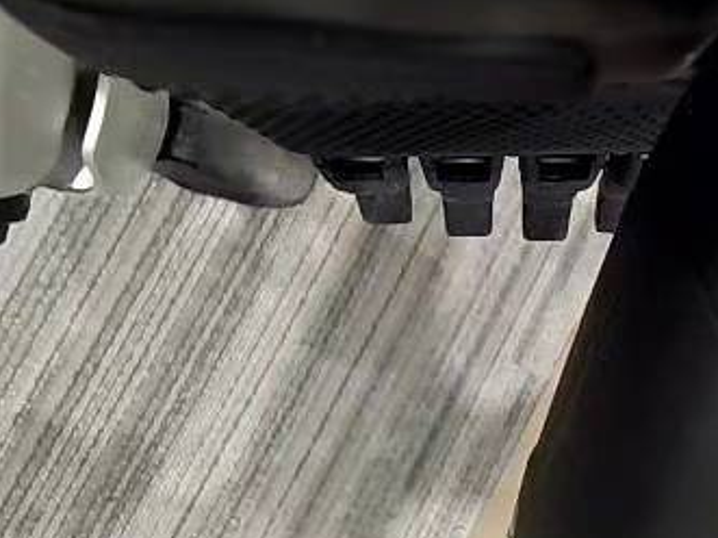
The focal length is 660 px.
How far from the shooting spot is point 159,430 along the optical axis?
542 millimetres

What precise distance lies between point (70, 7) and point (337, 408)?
511 millimetres

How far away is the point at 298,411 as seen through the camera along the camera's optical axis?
0.55 m

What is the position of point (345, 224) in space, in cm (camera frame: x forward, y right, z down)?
(54.7, -0.8, -3.4)

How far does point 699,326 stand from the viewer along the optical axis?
0.06m

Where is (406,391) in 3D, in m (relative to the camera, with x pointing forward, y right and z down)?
(0.566, 0.041, 0.105)

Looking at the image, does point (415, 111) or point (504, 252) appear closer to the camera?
point (415, 111)

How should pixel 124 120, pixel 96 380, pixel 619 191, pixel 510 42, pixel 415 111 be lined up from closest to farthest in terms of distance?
pixel 510 42
pixel 415 111
pixel 619 191
pixel 124 120
pixel 96 380

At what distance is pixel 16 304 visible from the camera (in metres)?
0.53

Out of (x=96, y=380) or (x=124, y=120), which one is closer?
(x=124, y=120)

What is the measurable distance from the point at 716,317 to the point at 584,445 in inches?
1.13

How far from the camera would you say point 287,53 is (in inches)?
2.63

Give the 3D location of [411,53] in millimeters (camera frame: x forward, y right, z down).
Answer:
(64, 5, -20)

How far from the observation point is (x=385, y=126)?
99 mm

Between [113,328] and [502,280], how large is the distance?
0.984 feet

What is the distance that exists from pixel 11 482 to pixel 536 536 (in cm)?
52.3

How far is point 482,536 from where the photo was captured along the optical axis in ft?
1.90

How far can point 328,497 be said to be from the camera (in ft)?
1.84

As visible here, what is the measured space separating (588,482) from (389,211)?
112 mm

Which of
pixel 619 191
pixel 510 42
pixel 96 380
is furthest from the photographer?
pixel 96 380

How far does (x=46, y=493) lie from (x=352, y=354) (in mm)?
231

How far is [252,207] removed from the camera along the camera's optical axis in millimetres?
535

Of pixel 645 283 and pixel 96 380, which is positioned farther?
pixel 96 380
